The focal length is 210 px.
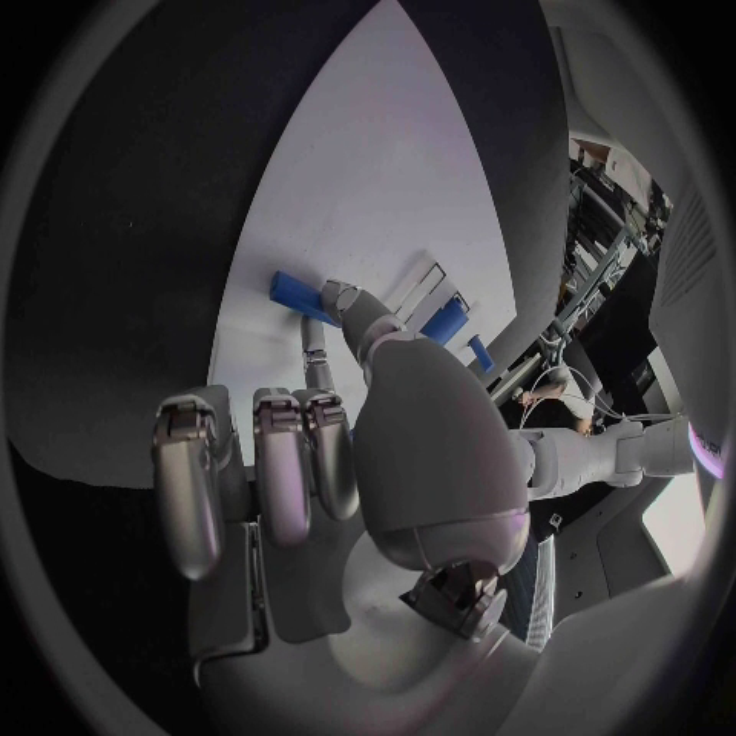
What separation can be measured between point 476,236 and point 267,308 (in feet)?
0.56

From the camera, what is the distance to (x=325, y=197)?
0.09 m

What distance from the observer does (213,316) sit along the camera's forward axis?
0.11 m

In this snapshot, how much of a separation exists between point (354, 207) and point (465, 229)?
0.10 m

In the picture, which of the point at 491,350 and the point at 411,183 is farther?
the point at 491,350

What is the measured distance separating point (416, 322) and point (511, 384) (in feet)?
5.39

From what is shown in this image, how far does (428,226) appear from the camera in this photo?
0.410ft

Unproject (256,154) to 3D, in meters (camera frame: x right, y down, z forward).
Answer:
(-0.046, -0.075, 0.065)

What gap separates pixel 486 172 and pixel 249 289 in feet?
0.57

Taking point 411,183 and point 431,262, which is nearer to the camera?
point 411,183

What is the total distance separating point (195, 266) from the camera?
0.08 meters

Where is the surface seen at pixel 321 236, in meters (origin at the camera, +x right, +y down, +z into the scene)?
(-0.023, -0.058, 0.105)

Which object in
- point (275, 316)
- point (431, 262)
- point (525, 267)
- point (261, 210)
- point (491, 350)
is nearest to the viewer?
point (261, 210)

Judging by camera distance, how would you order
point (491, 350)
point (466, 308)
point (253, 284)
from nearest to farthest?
point (253, 284), point (466, 308), point (491, 350)

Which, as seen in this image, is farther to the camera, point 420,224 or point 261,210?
point 420,224

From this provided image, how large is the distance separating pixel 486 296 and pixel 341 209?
198mm

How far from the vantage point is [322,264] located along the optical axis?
0.386ft

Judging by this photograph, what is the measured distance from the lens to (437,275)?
149mm

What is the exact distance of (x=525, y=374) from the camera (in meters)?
1.40

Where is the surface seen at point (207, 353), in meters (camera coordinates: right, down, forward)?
(-0.111, -0.008, 0.123)

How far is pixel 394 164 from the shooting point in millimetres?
90

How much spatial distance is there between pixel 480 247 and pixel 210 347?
230 millimetres

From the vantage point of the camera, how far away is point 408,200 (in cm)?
10.7
